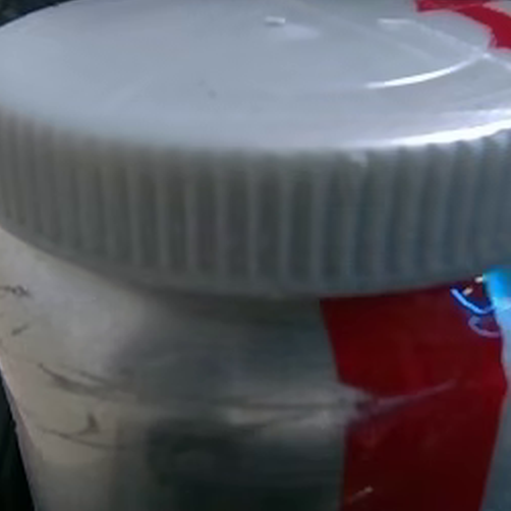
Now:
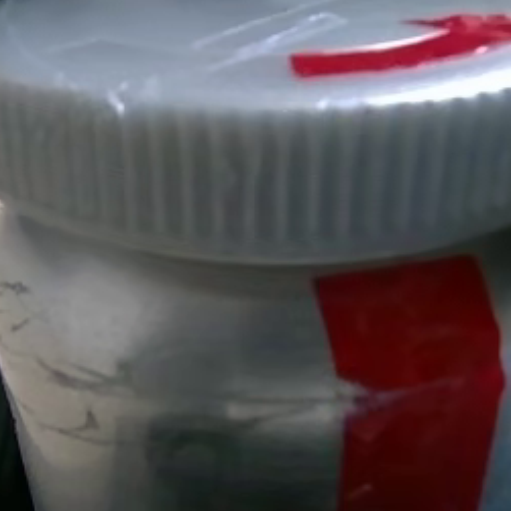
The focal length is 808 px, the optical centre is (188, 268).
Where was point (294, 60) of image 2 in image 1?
moved
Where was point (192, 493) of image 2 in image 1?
on the gripper
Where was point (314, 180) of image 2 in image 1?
moved
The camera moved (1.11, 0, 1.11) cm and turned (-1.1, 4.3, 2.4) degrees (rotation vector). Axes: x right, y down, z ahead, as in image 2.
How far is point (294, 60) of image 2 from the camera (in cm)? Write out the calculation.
In image 1: it moved, so can't triangulate
Depth ~ 6.7 cm
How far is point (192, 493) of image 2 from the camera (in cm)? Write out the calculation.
In image 1: it moves with the camera, so can't triangulate
Depth ~ 7.2 cm
